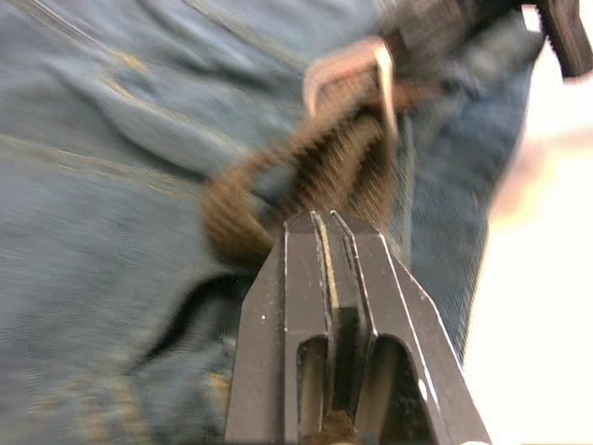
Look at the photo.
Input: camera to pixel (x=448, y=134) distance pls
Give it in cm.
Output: 18.7cm
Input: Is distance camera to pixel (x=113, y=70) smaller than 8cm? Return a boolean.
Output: False
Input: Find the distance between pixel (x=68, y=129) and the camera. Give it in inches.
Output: 6.9in
